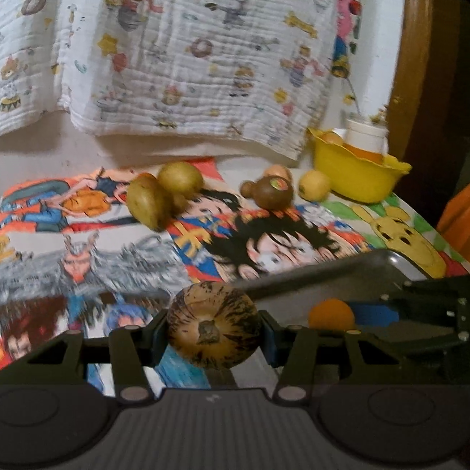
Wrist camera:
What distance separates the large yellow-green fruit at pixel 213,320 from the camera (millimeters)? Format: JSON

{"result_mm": 123}

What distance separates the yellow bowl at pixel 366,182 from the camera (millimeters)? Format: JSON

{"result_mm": 410}

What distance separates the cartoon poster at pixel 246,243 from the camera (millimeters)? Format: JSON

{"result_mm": 317}

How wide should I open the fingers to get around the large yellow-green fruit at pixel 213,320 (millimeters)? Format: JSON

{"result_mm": 46}

